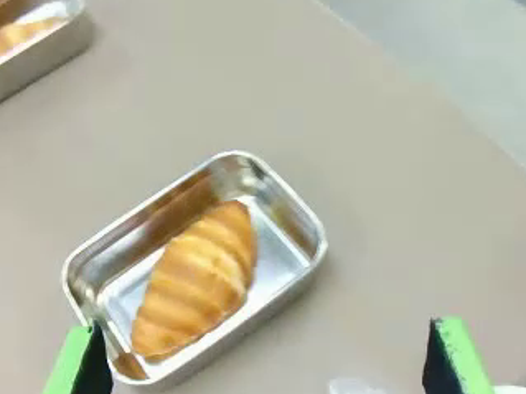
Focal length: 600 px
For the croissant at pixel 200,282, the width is 6.5 cm.
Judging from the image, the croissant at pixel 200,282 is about 11.2 cm long.
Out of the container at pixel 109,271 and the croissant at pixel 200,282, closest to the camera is the croissant.
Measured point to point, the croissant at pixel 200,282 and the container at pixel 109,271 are 9.9 cm apart.
